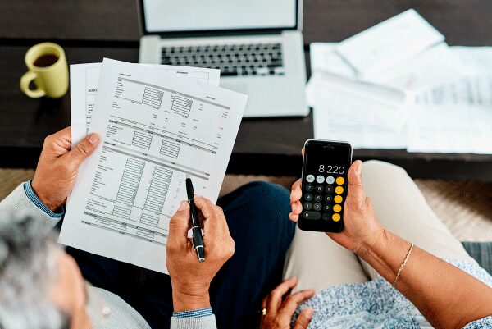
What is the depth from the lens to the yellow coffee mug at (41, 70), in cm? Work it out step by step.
Edges: (43, 42), (43, 96)
Real size across the line of sight ≈ 11.4 cm
Size in the image = 96 − 42 = 54 px
Focal length ≈ 500 px
Depth = focal length × real size / size in the image = 500 × 11.4 / 54 = 105.6 cm
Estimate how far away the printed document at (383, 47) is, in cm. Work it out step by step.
Edges: (347, 62), (429, 23)
Real size across the line of sight ≈ 21.1 cm
Size in the image = √((429 − 347)² + (62 − 23)²) = 91 px
Depth = focal length × real size / size in the image = 500 × 21.1 / 91 = 115.9 cm
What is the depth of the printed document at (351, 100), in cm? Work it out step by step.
Edges: (307, 87), (407, 113)
Real size across the line of sight ≈ 22.3 cm
Size in the image = √((407 − 307)² + (113 − 87)²) = 103 px
Depth = focal length × real size / size in the image = 500 × 22.3 / 103 = 108.3 cm
